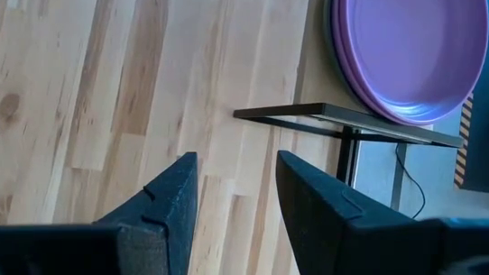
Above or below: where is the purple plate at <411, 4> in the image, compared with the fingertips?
above

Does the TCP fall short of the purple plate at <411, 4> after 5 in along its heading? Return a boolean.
true

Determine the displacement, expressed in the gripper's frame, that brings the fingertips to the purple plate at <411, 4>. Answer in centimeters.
right 19.7, up 5.6, forward 22.7

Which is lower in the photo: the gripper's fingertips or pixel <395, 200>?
pixel <395, 200>

